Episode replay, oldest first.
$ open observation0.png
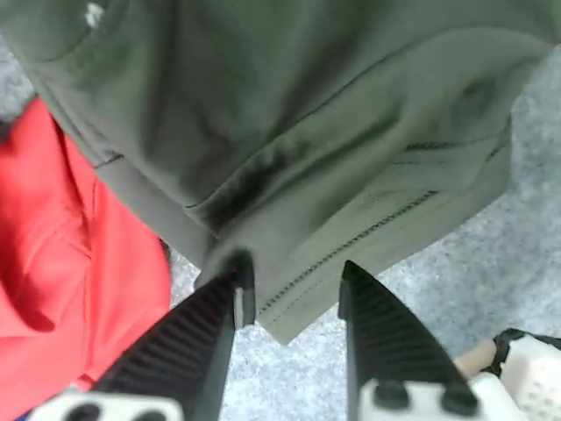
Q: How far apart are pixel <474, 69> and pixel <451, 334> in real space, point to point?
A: Roughly 130 mm.
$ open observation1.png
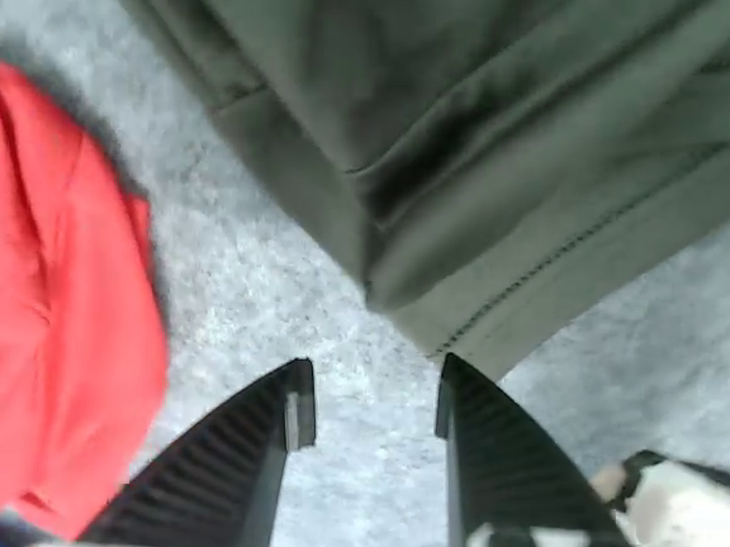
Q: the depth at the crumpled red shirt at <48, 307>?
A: Roughly 131 mm.
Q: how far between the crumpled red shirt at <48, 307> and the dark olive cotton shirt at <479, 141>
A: Roughly 108 mm.
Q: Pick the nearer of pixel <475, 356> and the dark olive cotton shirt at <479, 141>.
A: The dark olive cotton shirt at <479, 141>.
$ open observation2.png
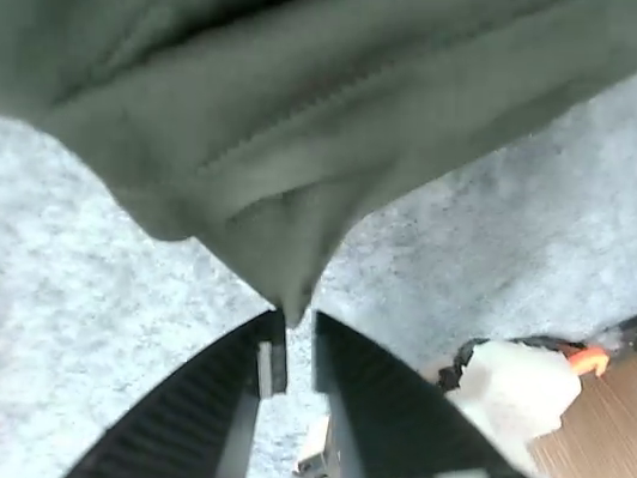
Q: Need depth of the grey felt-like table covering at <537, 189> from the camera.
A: Roughly 158 mm.
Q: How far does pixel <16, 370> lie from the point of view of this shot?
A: Roughly 153 mm.
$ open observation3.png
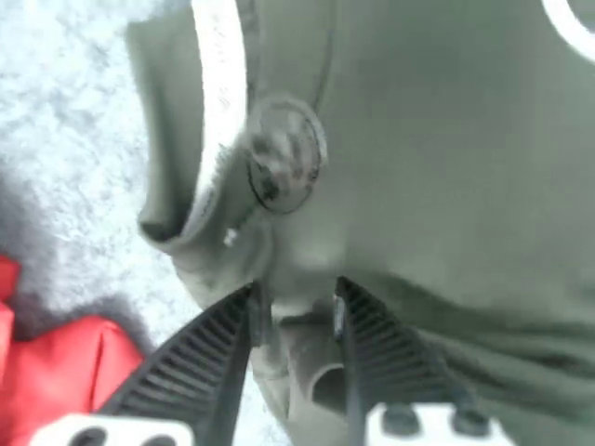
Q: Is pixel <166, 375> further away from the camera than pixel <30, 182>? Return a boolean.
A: False
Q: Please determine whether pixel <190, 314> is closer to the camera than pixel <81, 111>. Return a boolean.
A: False
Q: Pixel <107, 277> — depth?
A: Roughly 137 mm.
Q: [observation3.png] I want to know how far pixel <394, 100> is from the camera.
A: Roughly 121 mm.
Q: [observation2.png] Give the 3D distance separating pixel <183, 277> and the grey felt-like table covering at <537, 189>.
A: Roughly 103 mm.
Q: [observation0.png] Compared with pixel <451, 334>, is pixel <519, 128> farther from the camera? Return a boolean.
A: False
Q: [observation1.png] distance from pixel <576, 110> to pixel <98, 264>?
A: Roughly 113 mm.
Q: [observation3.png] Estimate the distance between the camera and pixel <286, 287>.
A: Roughly 134 mm.
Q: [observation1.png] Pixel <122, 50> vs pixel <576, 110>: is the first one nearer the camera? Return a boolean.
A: True
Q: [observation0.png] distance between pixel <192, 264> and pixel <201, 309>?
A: Roughly 42 mm.
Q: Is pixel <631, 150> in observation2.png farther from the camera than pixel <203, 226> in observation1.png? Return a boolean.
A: True
